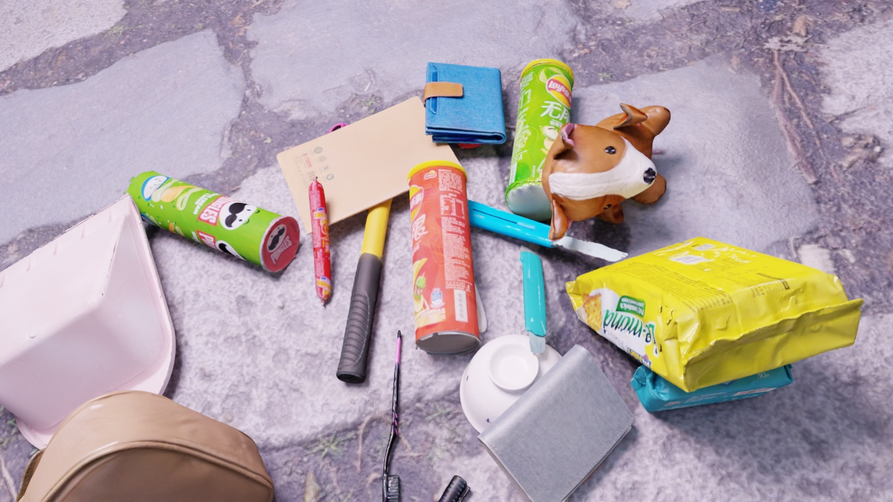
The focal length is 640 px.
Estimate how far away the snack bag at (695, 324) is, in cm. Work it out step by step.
Edges: (565, 285), (861, 303)
Real size ≈ 27.0 cm
Apparent size = √((861 − 565)² + (303 − 285)²) = 297 px
Distance from the camera = focal length × real size ÷ apparent size = 640 × 27.0 ÷ 297 = 58.2 cm
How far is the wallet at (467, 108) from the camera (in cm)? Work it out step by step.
Edges: (465, 65), (465, 143)
Real size ≈ 10.2 cm
Apparent size = 143 − 65 = 78 px
Distance from the camera = focal length × real size ÷ apparent size = 640 × 10.2 ÷ 78 = 83.7 cm
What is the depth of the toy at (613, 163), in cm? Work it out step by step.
Edges: (620, 104), (620, 222)
Real size ≈ 13.0 cm
Apparent size = 222 − 104 = 118 px
Distance from the camera = focal length × real size ÷ apparent size = 640 × 13.0 ÷ 118 = 70.5 cm
